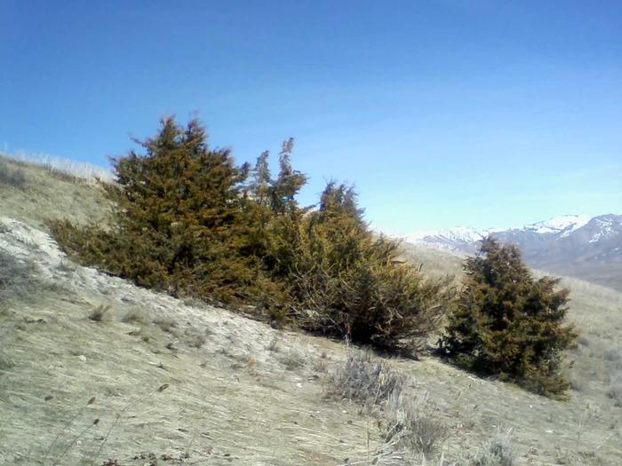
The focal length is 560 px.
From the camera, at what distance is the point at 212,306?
40.9 feet

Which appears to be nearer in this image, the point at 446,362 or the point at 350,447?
the point at 350,447

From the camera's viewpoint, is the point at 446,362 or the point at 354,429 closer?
the point at 354,429

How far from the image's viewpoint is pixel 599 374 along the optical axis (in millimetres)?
17609

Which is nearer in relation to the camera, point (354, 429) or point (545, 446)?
point (354, 429)

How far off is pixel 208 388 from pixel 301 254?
24.0 ft

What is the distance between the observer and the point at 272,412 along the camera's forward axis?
6277 millimetres

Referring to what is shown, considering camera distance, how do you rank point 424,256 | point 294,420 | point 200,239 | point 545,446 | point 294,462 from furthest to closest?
point 424,256
point 200,239
point 545,446
point 294,420
point 294,462

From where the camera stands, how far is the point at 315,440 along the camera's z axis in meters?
5.54

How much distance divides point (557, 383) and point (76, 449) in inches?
459

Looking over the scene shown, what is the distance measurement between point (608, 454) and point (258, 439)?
18.0 feet

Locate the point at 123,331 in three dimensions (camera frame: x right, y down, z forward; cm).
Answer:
(-269, 141, 795)

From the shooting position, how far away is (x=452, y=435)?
270 inches

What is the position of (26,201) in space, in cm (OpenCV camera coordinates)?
(-931, -105, 1816)

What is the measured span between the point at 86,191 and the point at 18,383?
20452 millimetres

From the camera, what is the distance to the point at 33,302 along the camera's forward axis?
774 cm

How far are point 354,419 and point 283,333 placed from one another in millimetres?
5600

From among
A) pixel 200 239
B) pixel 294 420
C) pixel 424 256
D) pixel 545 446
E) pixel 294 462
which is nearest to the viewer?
pixel 294 462

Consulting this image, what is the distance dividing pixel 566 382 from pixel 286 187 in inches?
392

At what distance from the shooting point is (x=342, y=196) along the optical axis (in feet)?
86.2

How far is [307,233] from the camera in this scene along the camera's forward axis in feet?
46.7

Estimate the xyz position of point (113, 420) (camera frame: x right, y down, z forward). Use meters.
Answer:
(-1.72, 1.63, 4.84)

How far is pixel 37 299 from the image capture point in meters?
7.93
